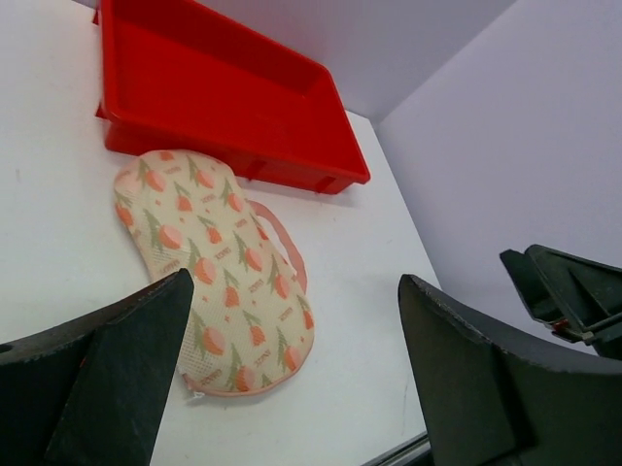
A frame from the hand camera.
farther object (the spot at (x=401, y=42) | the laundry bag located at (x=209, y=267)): the spot at (x=401, y=42)
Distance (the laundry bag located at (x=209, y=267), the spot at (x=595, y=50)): 73.7 cm
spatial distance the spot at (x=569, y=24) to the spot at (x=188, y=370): 83.7 cm
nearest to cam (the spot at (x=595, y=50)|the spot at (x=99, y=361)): the spot at (x=99, y=361)
